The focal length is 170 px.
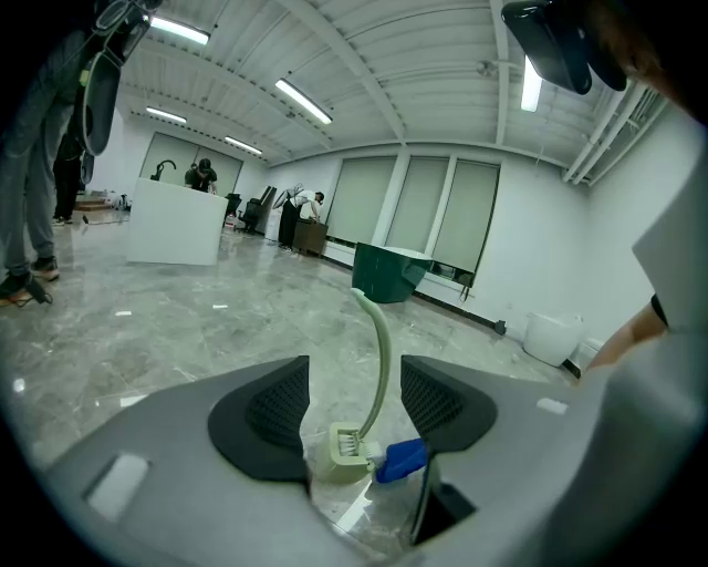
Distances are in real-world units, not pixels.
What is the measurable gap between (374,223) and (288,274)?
220.0cm

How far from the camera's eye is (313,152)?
398.0 centimetres

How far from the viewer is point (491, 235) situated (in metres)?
2.100

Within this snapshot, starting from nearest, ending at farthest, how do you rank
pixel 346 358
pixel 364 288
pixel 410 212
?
pixel 346 358 → pixel 364 288 → pixel 410 212

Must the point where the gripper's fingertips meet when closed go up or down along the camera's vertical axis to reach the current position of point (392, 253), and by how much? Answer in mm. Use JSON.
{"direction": "up", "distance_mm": 274}

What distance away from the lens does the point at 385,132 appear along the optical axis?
271.6 centimetres

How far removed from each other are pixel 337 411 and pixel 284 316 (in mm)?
575

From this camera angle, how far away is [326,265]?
3013mm

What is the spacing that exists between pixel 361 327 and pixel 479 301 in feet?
6.891

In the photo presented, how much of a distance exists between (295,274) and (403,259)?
1.127m

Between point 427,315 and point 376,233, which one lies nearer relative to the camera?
point 427,315

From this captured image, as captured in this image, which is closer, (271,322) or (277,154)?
(271,322)

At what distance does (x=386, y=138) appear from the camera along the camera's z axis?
278.3 cm

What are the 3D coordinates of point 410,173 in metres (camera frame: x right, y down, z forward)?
(1.012, -2.046, 2.863)

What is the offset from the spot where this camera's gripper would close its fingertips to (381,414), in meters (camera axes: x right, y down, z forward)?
(0.059, 0.360, 0.311)

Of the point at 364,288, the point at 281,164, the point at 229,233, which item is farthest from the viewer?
the point at 281,164

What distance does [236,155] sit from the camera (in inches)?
166.32

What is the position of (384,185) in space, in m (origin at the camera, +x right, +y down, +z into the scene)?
(0.522, -1.900, 3.139)

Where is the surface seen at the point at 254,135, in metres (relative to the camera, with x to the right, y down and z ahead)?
(-2.989, -4.115, 3.459)

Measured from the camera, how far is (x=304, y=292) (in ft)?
4.153

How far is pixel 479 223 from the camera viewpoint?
225.2 centimetres

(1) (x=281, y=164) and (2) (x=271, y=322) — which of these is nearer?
(2) (x=271, y=322)

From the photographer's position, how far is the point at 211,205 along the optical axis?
970 mm

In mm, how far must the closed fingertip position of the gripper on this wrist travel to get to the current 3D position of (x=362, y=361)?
635

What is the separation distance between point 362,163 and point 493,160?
2717 mm

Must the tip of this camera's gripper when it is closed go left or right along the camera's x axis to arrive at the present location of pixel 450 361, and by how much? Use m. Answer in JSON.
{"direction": "right", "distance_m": 0.527}

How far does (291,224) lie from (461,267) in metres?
3.326
